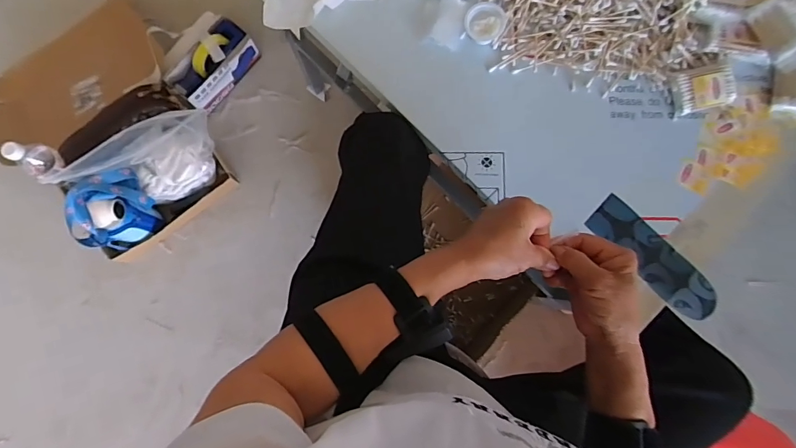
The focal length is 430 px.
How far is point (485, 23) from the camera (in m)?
0.573
